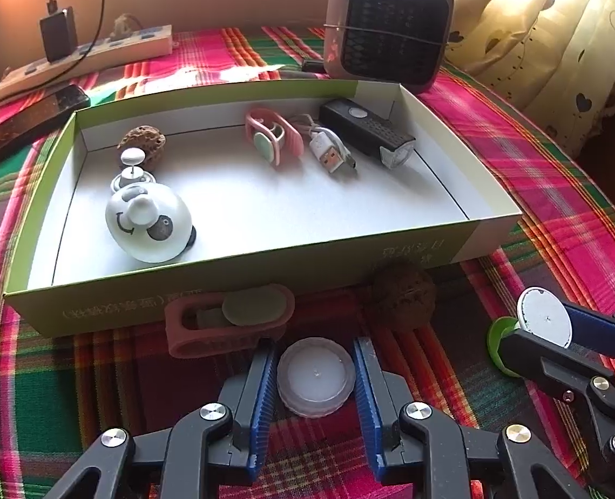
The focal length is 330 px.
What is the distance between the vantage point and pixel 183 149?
0.653 ft

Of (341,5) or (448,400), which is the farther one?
(341,5)

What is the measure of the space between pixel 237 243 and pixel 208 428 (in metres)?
0.099

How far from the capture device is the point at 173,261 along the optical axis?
5.68 inches

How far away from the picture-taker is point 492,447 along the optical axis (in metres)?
0.062

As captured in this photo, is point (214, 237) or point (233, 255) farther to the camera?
point (214, 237)

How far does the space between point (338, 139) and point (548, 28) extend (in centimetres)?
67.5

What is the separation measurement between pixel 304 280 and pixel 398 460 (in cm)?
7.9

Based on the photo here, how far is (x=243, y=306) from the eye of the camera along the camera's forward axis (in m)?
0.115

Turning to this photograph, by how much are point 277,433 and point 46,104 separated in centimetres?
33.9

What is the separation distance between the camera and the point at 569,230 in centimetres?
20.9

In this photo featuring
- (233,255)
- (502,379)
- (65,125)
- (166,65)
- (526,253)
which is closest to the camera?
(233,255)

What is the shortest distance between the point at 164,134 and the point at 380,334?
0.613 feet

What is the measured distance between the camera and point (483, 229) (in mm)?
145

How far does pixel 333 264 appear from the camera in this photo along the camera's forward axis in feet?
0.419

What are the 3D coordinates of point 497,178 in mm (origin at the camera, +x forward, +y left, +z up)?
(230, -151, 58)

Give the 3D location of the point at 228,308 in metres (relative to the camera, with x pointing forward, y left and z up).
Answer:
(0.113, 0.028, -0.021)

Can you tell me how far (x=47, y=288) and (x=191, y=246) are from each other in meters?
0.074

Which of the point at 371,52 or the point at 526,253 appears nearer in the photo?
the point at 526,253

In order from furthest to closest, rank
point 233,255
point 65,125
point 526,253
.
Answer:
point 65,125 → point 526,253 → point 233,255

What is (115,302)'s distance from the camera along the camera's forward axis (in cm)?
10.5

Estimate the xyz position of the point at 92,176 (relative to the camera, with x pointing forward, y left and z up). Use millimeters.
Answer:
(176, 136, 47)

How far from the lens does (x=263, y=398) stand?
84 millimetres
